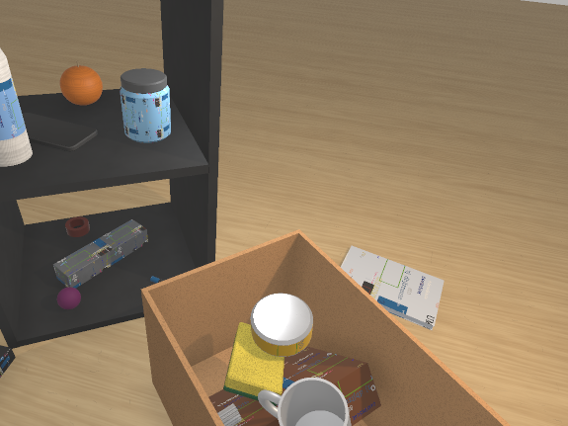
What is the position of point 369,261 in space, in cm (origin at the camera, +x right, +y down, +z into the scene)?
(18.4, 10.5, 93.9)

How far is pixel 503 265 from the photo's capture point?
3.302 feet

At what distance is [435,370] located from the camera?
0.509 metres

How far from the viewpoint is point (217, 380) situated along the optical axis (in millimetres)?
677

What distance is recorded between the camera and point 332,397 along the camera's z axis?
472 millimetres

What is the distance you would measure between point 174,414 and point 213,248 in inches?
10.47

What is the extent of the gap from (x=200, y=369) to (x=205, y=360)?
1.9 centimetres

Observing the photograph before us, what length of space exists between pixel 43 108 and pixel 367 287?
27.58 inches

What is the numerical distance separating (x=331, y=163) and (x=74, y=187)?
86.0 cm

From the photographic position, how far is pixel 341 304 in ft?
2.040

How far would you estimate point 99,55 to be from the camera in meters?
1.824

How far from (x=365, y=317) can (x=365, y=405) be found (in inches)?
4.39

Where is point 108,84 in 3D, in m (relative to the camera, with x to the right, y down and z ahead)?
(-0.687, -0.501, 1.580)

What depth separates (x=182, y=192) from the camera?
0.849 m

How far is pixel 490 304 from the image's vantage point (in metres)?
0.901

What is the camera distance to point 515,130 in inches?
64.09

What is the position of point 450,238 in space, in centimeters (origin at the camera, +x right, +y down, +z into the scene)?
(39.9, 6.2, 106.2)
